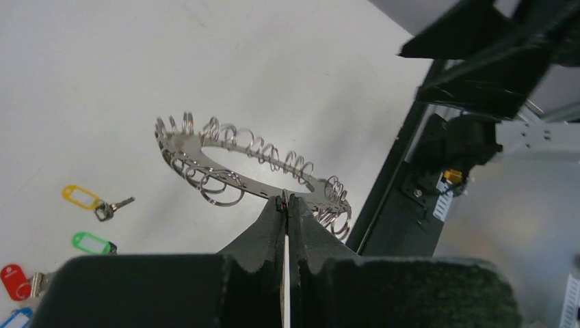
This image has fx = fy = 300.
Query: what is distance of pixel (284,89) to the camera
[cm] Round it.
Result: 54 centimeters.
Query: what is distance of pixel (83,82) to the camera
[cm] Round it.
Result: 45 centimeters.
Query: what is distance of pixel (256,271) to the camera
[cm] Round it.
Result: 4 centimeters.
